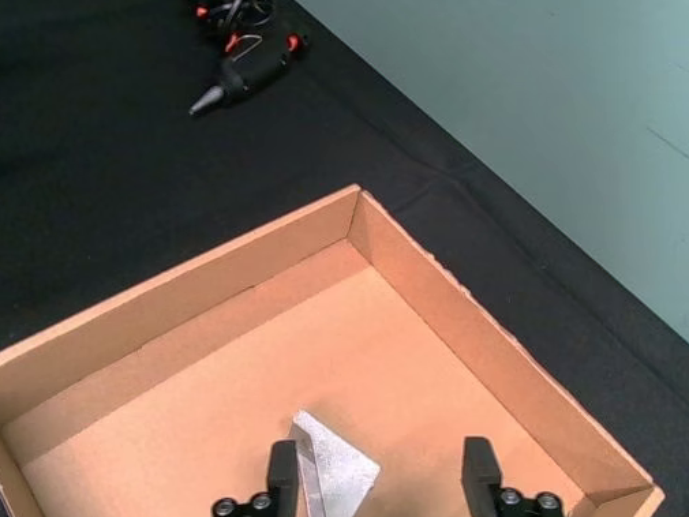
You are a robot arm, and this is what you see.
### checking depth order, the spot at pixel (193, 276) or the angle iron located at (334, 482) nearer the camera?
angle iron located at (334, 482)

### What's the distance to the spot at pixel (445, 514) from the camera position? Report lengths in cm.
23.2

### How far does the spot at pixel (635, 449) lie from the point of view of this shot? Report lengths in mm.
274

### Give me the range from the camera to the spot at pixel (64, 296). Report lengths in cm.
26.1

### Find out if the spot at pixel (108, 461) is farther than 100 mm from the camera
Yes

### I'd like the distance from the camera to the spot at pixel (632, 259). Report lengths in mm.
632

